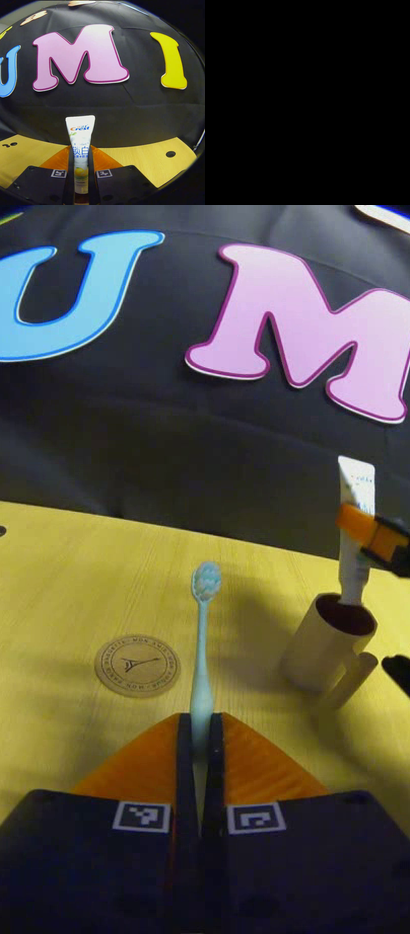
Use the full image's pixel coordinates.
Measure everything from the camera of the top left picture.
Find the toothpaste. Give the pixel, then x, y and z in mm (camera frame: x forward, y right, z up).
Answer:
(80, 136), at (122, -30, -57)

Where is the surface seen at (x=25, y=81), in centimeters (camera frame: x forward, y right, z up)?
(28.6, -32.5, 11.2)

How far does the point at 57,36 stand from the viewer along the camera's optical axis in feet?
0.800

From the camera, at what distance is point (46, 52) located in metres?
0.258

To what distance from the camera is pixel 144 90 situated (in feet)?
1.008

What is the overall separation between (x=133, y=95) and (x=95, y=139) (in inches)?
10.28

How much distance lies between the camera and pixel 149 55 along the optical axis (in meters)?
0.274

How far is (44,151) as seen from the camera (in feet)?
1.083

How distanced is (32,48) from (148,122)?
612 millimetres

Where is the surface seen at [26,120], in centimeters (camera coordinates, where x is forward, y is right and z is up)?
(36.5, -40.7, -11.4)

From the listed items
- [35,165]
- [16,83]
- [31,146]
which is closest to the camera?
[35,165]

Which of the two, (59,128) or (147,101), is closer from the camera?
(147,101)

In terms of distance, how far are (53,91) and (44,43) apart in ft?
0.796

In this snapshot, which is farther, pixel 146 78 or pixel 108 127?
pixel 108 127

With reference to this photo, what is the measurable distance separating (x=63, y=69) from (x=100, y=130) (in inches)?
12.00

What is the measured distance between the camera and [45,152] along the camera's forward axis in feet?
1.067

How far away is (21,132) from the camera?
1.402 feet

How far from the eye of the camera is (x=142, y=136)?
366 mm
